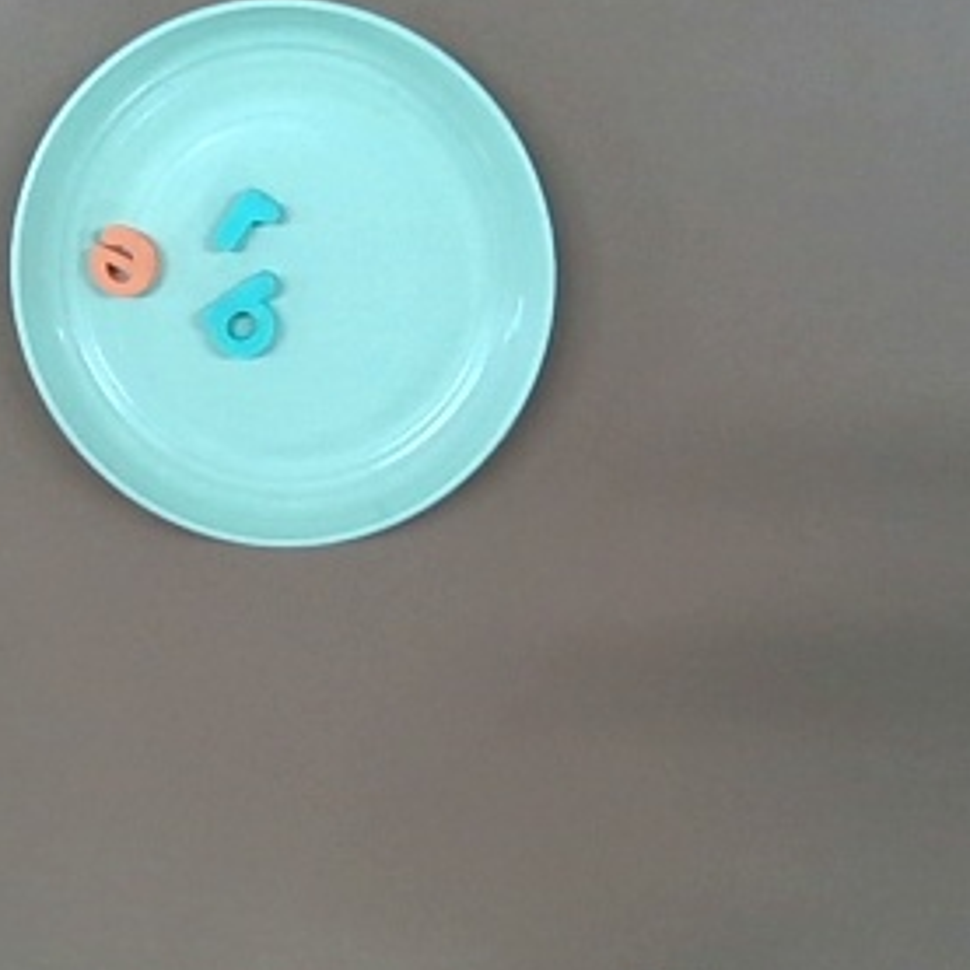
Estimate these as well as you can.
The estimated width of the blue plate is 20 cm.
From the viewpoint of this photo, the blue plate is 52 cm away.
